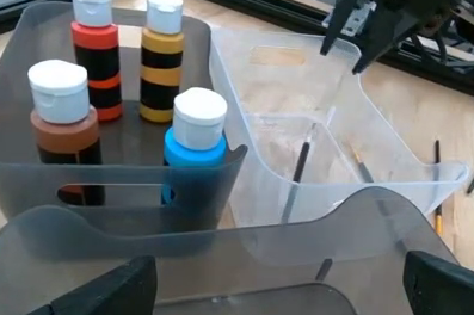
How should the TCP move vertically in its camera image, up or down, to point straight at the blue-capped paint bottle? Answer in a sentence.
Judging by the wrist camera, the tool tip reaches alignment with the blue-capped paint bottle by moving up.
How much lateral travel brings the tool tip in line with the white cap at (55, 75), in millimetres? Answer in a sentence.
Lining my fingers up with the white cap at (55, 75) takes a sideways move of 106mm to the left.
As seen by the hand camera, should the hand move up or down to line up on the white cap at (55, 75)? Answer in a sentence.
For the jaws to point directly at the white cap at (55, 75), the camera frame direction is up.
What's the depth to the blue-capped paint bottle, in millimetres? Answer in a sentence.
The camera sees the blue-capped paint bottle at a depth of 207mm.
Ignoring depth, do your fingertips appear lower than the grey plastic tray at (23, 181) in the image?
Yes.
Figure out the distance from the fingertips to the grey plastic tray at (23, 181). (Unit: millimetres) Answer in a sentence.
The distance separating the grey plastic tray at (23, 181) from the fingertips is 149mm.
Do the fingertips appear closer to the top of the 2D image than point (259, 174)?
No.
